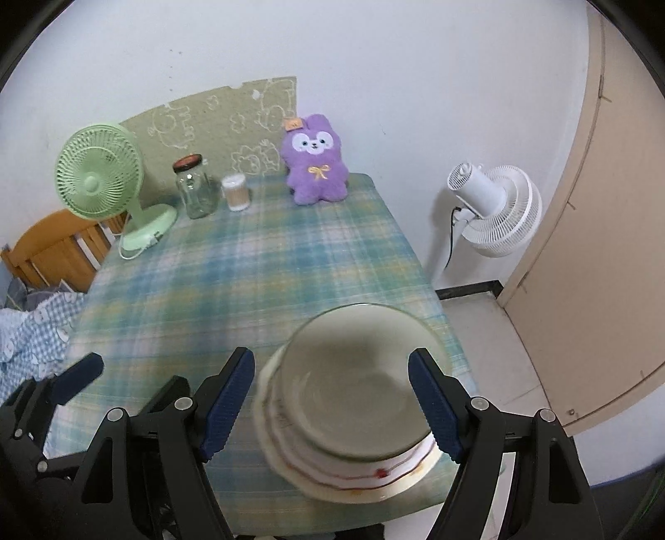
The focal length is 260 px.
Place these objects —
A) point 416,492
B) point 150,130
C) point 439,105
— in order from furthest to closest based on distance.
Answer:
1. point 439,105
2. point 150,130
3. point 416,492

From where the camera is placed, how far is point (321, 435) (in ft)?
0.47

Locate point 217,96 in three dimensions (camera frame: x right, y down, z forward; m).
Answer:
(-0.265, -0.442, 0.436)

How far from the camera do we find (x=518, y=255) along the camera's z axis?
1030 mm

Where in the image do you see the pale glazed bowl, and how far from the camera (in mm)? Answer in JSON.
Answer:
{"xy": [353, 374], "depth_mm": 199}

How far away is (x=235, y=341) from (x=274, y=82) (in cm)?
55.6

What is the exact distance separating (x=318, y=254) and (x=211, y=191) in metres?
0.31

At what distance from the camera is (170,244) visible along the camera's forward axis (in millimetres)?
476

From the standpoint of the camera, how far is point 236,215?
532 millimetres

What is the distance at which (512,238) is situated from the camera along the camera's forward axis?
0.52m

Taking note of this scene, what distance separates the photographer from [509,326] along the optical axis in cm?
113.8

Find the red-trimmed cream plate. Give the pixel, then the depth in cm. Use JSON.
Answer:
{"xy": [362, 482], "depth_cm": 17.6}

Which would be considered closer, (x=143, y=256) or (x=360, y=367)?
(x=360, y=367)

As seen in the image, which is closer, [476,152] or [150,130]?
[150,130]

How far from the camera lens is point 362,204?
0.55m

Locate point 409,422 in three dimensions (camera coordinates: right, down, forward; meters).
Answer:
(0.055, 0.096, 0.155)

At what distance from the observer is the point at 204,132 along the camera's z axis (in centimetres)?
49.8

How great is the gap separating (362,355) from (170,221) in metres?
0.57

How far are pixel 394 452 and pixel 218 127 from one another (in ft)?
2.26
